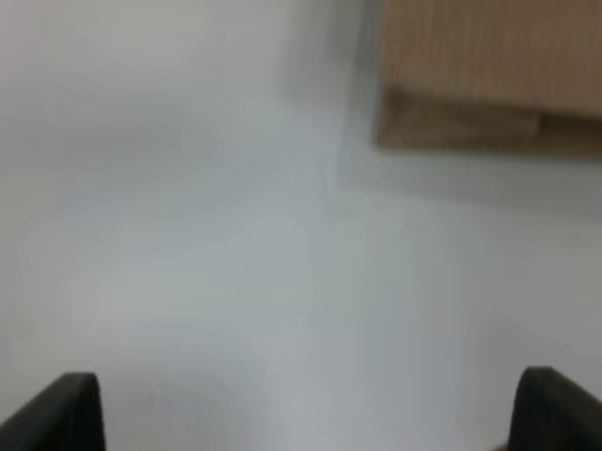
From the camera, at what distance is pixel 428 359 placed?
343mm

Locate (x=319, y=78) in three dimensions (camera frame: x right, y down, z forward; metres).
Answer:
(0.010, -0.083, 0.405)

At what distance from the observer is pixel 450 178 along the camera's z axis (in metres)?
0.384

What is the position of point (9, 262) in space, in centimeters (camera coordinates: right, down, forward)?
(-14.5, 1.9, 35.2)

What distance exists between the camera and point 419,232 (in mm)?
370

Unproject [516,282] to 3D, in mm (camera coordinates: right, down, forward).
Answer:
(109, 29, 362)

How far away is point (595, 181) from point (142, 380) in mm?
259

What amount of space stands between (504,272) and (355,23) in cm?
16.9

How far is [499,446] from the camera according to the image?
1.072ft

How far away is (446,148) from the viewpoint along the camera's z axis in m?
0.384

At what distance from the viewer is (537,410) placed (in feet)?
0.367

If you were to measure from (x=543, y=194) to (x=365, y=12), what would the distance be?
0.148 m

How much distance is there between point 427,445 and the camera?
12.80 inches

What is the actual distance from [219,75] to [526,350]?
22.1 cm

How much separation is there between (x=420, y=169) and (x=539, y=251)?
75mm

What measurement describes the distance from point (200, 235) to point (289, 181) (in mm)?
57

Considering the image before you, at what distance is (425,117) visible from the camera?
0.357 metres

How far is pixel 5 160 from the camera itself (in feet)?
1.229
